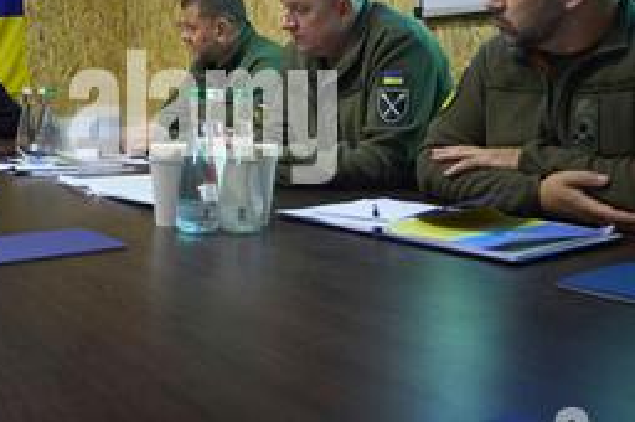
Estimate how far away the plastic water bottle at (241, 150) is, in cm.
114.9
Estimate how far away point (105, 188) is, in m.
1.602
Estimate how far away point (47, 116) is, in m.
2.158
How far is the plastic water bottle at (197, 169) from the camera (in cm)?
114.9
